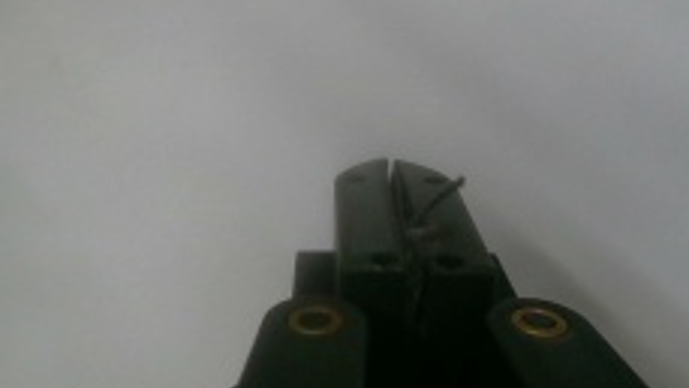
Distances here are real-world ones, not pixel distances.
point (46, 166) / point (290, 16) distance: 7.5 cm
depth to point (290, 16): 17.8 cm
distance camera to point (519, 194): 15.4 cm
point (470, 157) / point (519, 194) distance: 1.4 cm
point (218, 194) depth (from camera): 16.0 cm
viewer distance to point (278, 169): 16.1 cm
